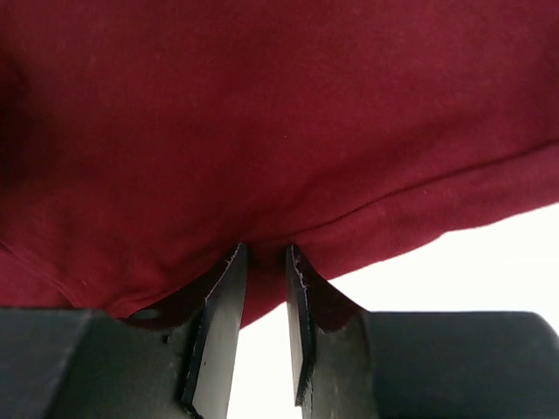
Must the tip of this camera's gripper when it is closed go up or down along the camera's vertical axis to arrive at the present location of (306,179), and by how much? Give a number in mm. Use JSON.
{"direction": "up", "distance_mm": 31}

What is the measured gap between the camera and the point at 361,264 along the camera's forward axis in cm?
15.7

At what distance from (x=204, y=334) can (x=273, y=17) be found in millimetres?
104

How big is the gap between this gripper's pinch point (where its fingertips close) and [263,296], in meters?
0.026

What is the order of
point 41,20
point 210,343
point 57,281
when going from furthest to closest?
point 57,281 > point 41,20 > point 210,343

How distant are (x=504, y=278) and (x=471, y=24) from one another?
0.122 meters

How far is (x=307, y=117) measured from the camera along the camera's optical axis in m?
0.130

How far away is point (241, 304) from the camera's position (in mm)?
141

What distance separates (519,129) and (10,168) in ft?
0.670

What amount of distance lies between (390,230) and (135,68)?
0.120m

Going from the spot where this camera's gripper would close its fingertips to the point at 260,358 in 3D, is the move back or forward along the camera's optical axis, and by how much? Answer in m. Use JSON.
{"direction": "forward", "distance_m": 0.037}

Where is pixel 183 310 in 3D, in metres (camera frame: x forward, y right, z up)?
(0.077, -0.022, -0.022)

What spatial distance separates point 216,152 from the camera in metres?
0.137

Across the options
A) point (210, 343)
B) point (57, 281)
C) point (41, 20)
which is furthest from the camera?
point (57, 281)

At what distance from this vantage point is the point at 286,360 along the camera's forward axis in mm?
190

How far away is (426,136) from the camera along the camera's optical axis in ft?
0.438

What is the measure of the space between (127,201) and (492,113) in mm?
152

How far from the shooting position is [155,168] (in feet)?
0.459

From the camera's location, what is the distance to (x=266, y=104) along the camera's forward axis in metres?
0.130

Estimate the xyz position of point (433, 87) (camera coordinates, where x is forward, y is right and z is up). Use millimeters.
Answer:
(126, 57, 47)

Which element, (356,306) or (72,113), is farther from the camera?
(72,113)

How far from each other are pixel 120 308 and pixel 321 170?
0.376 feet

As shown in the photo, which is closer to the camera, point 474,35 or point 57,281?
point 474,35

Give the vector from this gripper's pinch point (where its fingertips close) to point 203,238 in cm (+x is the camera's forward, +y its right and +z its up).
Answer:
(0.2, -2.7, 0.6)

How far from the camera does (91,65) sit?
0.123m

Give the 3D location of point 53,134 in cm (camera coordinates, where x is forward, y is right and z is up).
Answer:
(13.3, -8.9, 3.1)

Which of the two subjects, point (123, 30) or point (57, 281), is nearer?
point (123, 30)
